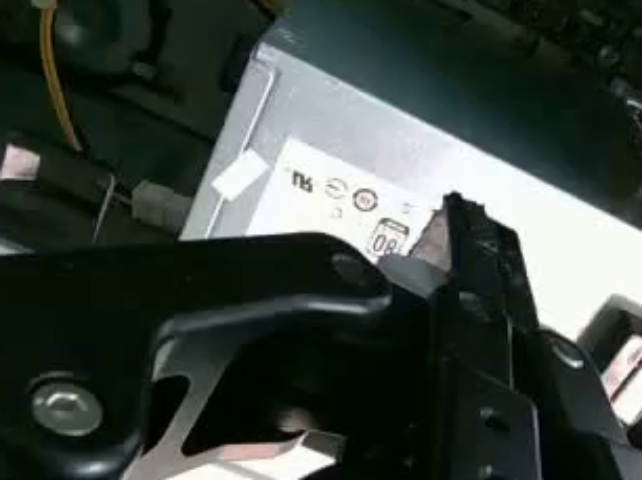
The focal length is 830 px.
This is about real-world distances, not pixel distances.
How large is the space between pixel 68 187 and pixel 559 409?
0.168m

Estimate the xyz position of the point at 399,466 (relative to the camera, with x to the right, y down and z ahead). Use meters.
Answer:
(0.009, 0.025, 0.091)

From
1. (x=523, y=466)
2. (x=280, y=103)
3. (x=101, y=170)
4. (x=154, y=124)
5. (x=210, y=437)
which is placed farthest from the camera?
(x=154, y=124)

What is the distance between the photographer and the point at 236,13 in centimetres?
35.8

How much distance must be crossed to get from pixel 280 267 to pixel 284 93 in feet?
0.353

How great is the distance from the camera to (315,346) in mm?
111

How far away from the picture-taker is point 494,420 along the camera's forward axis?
93 mm

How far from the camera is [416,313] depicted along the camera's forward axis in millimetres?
122

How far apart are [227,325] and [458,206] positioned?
0.251ft

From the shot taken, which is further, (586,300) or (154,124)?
(154,124)

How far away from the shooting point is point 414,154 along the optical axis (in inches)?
8.40

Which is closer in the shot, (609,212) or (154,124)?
(609,212)

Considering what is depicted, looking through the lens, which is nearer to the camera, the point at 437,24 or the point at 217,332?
the point at 217,332

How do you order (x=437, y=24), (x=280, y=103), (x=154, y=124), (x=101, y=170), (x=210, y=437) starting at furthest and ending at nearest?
(x=154, y=124)
(x=437, y=24)
(x=101, y=170)
(x=280, y=103)
(x=210, y=437)

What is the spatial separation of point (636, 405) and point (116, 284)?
6.91 inches

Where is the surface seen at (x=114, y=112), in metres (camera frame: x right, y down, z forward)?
(-0.088, -0.054, 0.372)

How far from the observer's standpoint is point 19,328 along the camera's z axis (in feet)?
0.276

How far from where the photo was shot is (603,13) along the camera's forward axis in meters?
0.326

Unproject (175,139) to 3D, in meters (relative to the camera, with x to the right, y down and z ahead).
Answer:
(-0.063, -0.043, 0.376)

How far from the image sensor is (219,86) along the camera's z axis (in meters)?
0.374

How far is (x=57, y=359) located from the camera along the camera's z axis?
8.2 cm

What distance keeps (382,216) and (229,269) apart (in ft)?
0.394

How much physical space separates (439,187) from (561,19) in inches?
5.89
